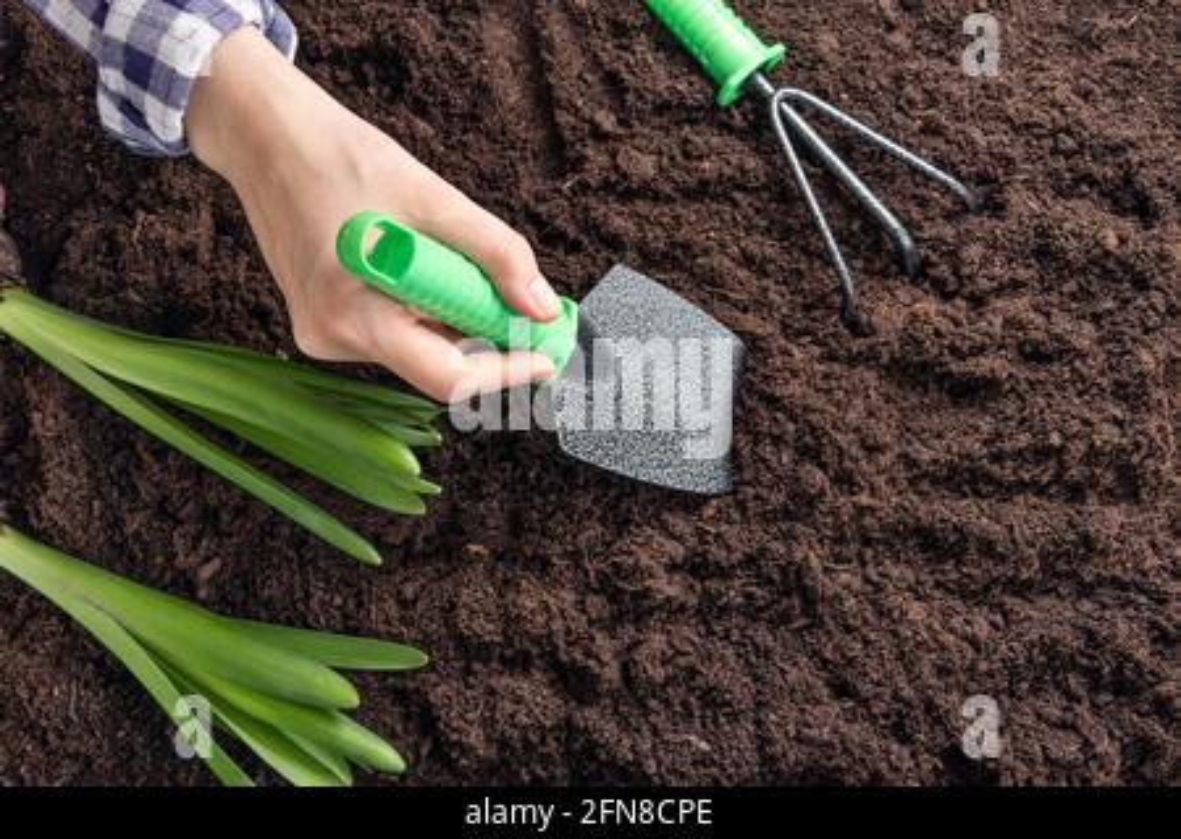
The range from the camera to the green trowel handle at pixel 447,287 is 952 millimetres.
Measured in 3D, the distance from the curved rake prong at pixel 814,208 to the green trowel handle at pixel 447,287 is 261 millimetres.
The garden trowel has a depth from the camera of 1129 millimetres.
